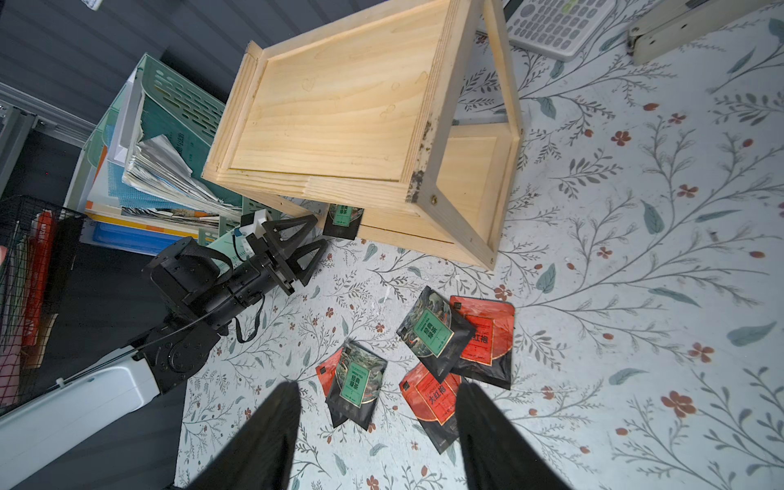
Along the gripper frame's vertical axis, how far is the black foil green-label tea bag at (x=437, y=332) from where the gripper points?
down: 17.6 cm

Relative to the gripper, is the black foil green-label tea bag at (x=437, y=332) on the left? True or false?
false

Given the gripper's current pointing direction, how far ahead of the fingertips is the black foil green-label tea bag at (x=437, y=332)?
21.2 cm

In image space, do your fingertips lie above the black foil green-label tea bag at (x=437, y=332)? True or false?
false

